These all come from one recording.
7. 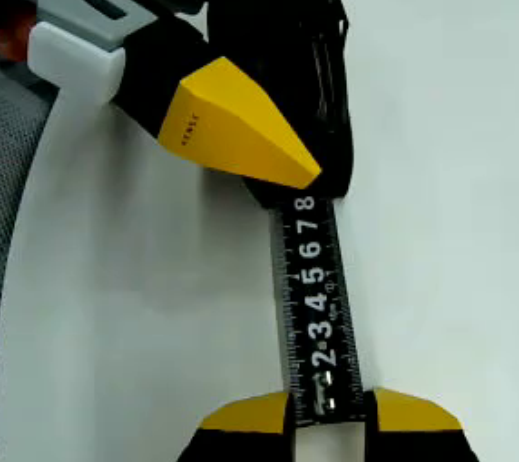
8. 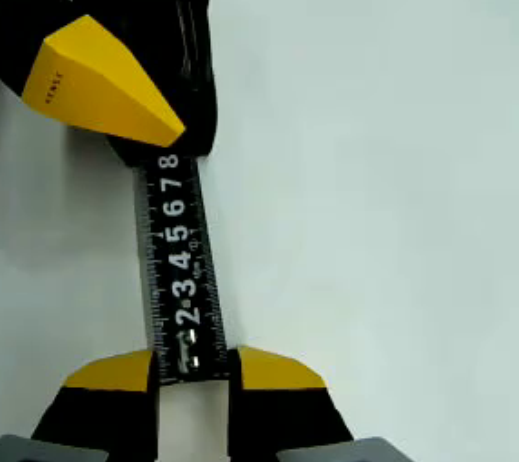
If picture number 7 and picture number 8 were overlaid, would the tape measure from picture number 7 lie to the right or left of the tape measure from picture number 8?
right

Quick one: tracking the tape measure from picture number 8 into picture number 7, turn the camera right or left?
right

